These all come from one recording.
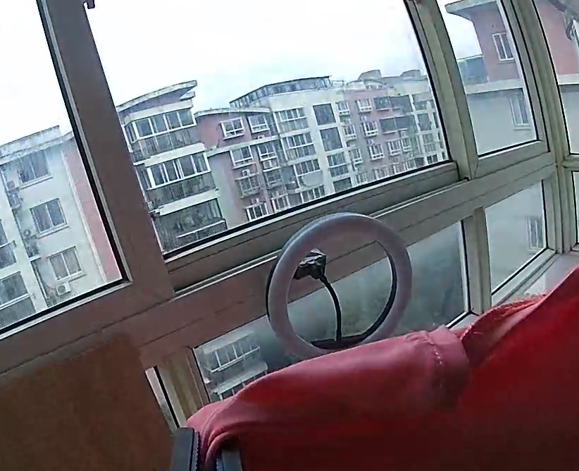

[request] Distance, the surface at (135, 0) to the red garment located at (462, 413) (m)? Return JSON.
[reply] {"value_m": 0.818}
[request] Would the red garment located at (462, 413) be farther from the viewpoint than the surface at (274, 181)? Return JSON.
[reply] {"value": false}
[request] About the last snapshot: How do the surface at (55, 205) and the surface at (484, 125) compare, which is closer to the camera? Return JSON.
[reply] {"value": "surface at (55, 205)"}
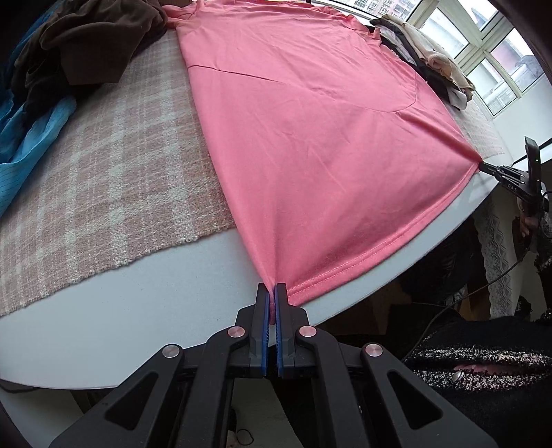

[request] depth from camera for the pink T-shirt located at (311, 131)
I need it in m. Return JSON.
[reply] {"value_m": 0.189}
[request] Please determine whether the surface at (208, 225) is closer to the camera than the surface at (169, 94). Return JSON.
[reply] {"value": true}
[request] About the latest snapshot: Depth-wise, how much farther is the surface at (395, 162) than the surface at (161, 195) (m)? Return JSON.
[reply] {"value_m": 0.036}
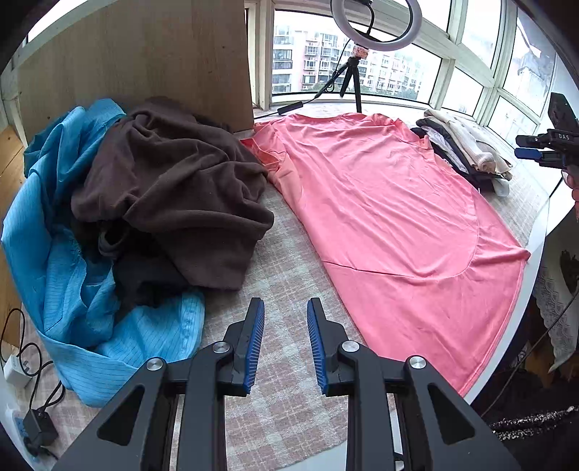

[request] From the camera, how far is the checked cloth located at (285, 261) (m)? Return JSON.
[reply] {"value_m": 0.261}
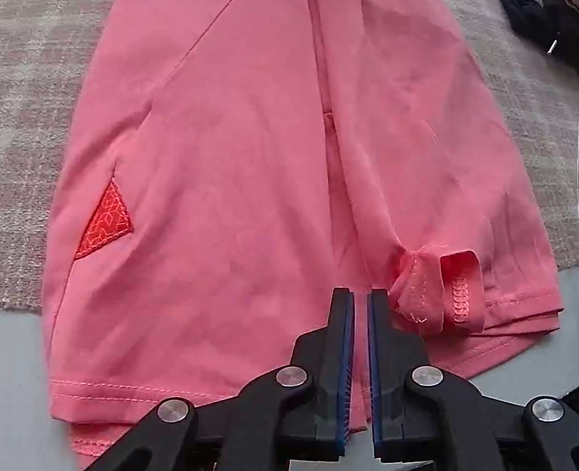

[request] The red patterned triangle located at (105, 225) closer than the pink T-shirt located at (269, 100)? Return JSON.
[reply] {"value": true}
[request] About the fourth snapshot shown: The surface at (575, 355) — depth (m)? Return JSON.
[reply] {"value_m": 0.174}
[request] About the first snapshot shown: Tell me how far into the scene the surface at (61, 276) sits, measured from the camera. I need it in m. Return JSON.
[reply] {"value_m": 0.610}
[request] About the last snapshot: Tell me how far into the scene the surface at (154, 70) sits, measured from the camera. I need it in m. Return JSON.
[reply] {"value_m": 0.171}
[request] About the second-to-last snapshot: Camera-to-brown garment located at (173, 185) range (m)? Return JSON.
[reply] {"value_m": 0.189}
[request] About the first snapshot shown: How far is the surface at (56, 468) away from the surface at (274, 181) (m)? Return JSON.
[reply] {"value_m": 0.639}
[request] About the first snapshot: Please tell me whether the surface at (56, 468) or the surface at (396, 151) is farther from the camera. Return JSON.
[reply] {"value": "surface at (396, 151)"}
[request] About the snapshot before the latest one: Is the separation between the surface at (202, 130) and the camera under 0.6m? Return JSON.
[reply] {"value": true}
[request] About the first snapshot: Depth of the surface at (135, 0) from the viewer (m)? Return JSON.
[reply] {"value_m": 0.688}
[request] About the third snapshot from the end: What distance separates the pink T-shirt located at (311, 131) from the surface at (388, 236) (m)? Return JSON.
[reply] {"value_m": 0.126}
